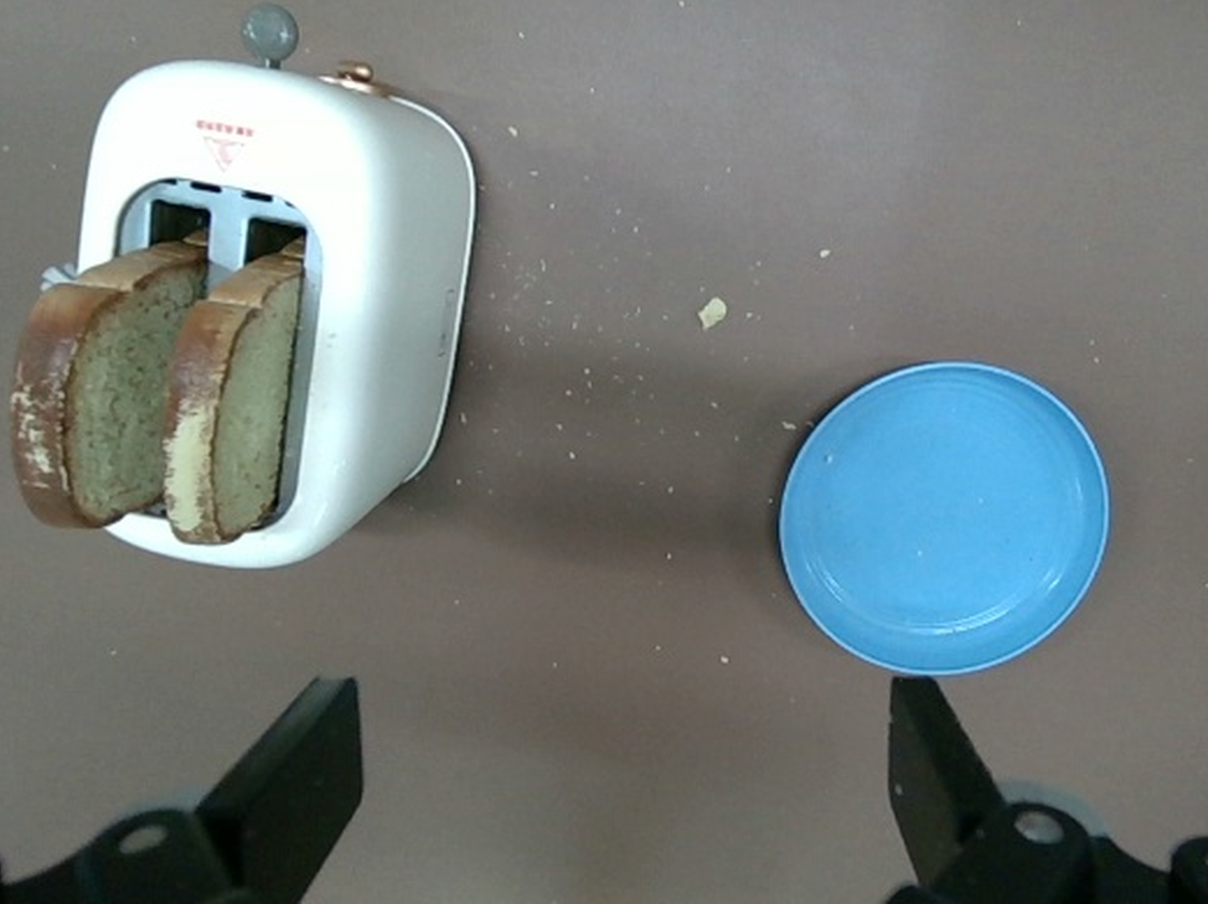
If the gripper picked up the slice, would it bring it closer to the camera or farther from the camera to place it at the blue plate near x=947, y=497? farther
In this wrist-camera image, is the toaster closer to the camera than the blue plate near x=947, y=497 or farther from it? closer
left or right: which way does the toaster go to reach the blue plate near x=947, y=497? right
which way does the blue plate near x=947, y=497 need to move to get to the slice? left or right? left
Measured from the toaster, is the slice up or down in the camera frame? down
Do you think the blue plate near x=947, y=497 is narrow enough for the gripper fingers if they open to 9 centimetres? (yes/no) No.
